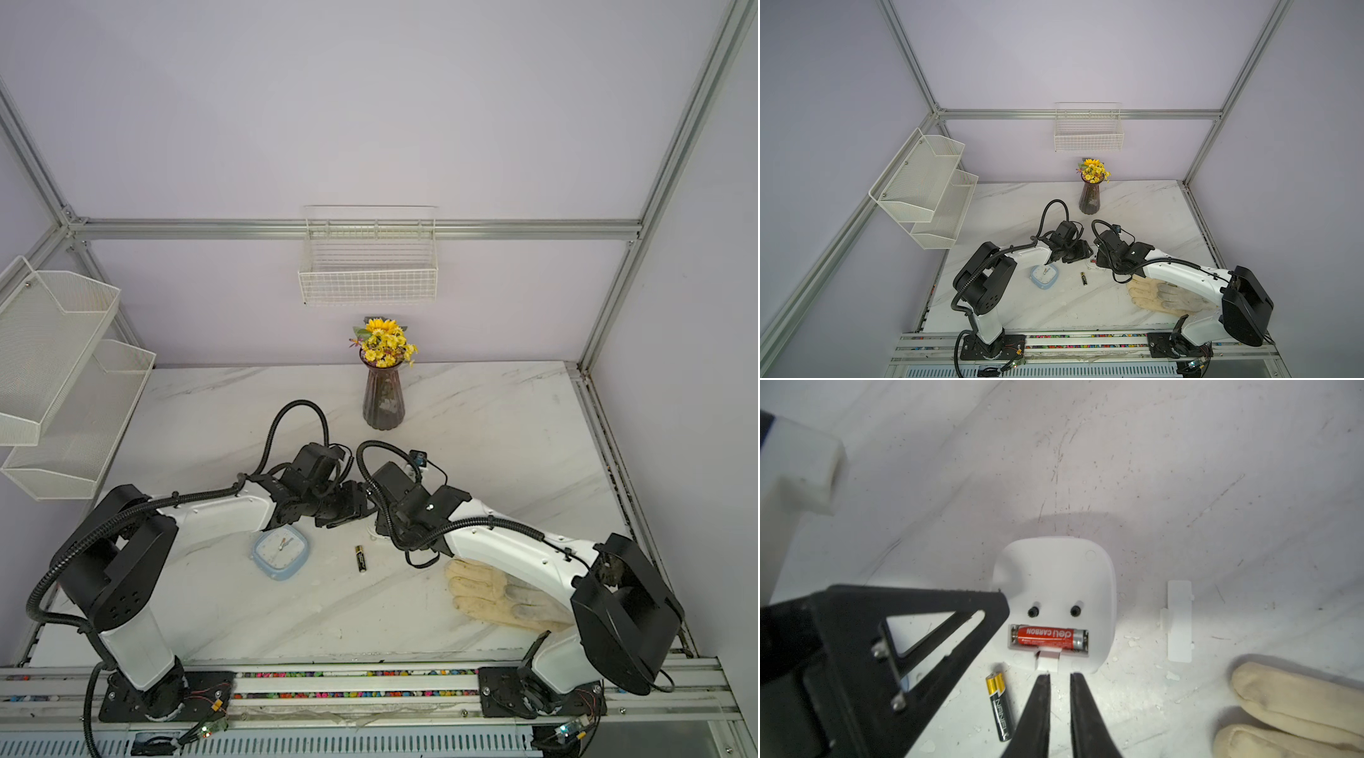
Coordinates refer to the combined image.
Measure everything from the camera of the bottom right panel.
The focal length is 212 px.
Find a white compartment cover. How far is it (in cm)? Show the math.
Position in the image: (1180, 622)
Endpoints: (1160, 621), (1191, 622)
Size in the image = √((1191 - 1160)² + (622 - 621)²) = 31 px
Real size ≈ 2.3 cm
Distance = focal length · real size / size in the image = 212 · 2.3 / 31 = 15.7 cm
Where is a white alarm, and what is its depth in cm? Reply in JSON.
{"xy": [1054, 579], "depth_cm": 14.9}
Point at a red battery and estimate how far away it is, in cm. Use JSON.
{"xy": [1049, 638], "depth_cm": 14.7}
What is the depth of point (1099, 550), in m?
0.145
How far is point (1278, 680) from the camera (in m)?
0.139
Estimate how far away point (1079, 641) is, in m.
0.143
